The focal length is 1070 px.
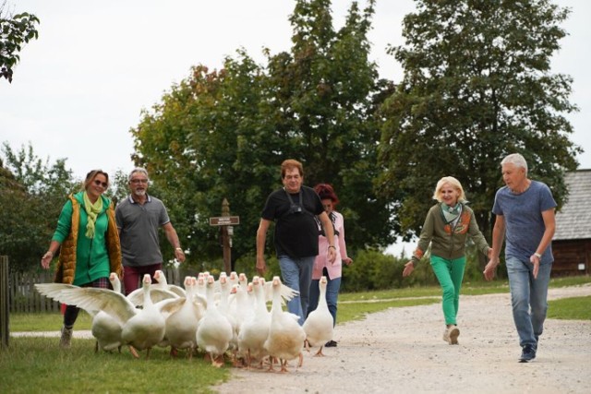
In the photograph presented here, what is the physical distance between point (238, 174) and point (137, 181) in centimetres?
3692

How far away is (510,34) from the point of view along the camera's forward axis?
43969mm

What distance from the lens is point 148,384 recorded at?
905cm

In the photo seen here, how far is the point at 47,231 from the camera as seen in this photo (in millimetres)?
35562

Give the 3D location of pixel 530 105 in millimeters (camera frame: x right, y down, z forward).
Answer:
(9740, -3789, 44469)

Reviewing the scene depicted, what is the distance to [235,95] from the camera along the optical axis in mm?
51719

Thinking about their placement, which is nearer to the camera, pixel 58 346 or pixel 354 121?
pixel 58 346

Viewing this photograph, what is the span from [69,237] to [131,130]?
57.7m

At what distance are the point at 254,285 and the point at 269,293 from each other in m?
2.31

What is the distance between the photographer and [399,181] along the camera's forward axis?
150 feet

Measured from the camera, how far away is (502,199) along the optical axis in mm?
11688

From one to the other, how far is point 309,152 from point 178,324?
38874 millimetres

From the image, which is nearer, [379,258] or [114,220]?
[114,220]

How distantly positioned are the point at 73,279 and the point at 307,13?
132ft

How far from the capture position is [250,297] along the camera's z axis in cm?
1136

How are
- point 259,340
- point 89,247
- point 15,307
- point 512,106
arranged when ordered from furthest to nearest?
1. point 512,106
2. point 15,307
3. point 89,247
4. point 259,340

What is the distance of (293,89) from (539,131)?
11993mm

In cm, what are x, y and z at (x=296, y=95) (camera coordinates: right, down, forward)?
(6, -467, 4934)

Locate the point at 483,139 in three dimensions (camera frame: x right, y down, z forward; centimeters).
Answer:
(766, -233, 4372)

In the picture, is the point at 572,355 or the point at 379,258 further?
the point at 379,258

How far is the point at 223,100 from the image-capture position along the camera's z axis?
51.4 meters

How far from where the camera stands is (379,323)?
811 inches

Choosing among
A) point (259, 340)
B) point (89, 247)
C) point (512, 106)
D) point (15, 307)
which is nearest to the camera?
point (259, 340)
